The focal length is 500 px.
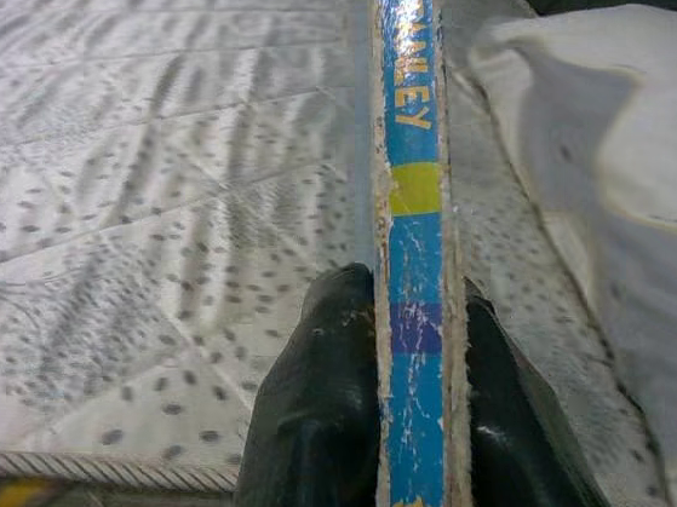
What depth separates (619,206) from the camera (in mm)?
357

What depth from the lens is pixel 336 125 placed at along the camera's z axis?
0.481 meters

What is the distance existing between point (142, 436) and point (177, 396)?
24mm

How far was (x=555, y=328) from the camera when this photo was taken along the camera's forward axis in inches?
14.40

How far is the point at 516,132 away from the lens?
20.53 inches

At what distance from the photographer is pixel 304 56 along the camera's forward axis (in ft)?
1.880

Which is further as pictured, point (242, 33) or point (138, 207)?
point (242, 33)

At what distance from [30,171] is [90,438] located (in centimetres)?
19.2

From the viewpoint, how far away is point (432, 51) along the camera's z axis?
2.93 inches

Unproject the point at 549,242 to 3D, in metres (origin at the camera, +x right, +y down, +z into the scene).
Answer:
(0.197, -0.010, 0.451)

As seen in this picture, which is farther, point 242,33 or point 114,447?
point 242,33

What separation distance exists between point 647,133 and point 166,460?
0.389 meters

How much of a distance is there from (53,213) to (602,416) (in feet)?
1.210

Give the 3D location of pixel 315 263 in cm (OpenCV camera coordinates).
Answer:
(-1.5, 0.7, 33.6)

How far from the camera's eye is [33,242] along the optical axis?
0.942 feet

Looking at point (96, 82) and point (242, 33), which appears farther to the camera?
point (242, 33)

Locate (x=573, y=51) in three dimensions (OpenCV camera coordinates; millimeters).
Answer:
(234, -202, 482)

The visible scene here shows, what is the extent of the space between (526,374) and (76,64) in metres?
0.478

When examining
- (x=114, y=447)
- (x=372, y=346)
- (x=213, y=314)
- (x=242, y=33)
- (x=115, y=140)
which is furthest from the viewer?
(x=242, y=33)

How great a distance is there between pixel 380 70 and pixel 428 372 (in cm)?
4.6

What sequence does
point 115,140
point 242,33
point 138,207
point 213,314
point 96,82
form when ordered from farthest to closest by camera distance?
1. point 242,33
2. point 96,82
3. point 115,140
4. point 138,207
5. point 213,314

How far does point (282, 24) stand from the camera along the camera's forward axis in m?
0.625

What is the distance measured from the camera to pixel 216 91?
0.461 m
